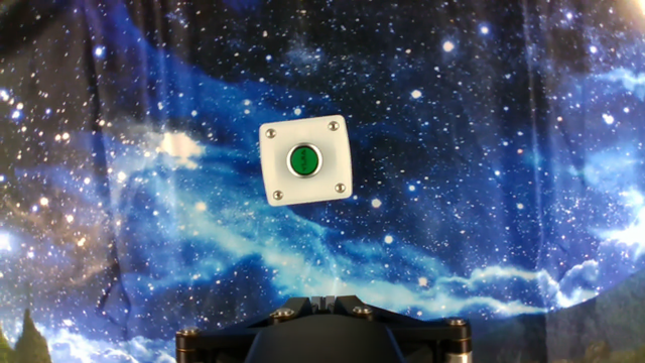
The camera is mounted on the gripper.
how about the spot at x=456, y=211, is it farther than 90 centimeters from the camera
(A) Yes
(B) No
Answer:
B
